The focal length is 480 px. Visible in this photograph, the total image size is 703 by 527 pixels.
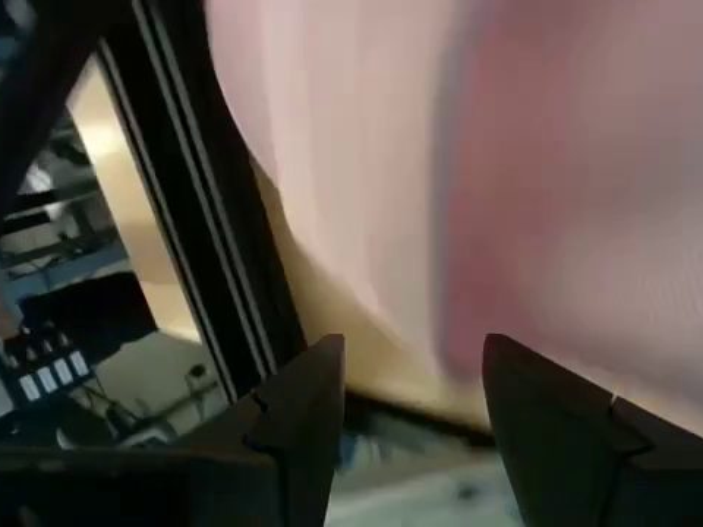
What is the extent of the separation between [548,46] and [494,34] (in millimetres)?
15

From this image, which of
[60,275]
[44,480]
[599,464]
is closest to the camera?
[44,480]

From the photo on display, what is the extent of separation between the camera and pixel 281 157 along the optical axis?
0.199m

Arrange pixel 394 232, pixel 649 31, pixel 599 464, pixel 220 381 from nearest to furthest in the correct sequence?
pixel 599 464 < pixel 649 31 < pixel 394 232 < pixel 220 381

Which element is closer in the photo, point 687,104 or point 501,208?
point 687,104

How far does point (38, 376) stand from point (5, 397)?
9.2cm

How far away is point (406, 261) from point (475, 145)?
0.053 m

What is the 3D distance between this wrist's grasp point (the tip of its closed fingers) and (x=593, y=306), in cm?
6.2

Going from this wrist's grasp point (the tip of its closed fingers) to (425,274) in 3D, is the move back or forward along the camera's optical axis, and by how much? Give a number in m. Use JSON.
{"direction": "forward", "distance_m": 0.064}

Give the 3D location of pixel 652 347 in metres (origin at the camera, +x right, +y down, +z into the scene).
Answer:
(0.080, 0.023, 0.124)

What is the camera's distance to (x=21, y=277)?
1.223 meters

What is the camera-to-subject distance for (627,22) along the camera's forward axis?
0.105 meters

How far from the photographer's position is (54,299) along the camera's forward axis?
135.3 centimetres

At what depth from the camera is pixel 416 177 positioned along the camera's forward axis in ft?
0.523

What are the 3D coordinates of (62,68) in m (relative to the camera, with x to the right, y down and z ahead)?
(-0.101, -0.068, 0.166)

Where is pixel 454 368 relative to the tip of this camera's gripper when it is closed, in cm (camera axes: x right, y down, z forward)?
(2.8, 2.0, 7.0)

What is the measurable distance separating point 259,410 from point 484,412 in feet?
0.422

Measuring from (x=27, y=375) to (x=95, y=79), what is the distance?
4.400ft

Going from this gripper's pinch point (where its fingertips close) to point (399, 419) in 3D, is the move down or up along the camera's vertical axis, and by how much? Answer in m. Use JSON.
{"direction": "down", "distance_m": 0.050}

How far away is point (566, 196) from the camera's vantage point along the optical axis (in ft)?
0.420

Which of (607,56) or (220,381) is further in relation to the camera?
(220,381)

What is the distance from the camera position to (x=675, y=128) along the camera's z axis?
0.347ft

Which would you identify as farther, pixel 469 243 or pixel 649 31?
pixel 469 243

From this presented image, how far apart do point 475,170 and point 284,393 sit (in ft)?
0.323

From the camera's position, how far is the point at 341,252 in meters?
0.199

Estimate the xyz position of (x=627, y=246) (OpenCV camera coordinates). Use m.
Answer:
(0.072, -0.004, 0.121)

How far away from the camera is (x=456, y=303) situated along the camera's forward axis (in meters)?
0.167
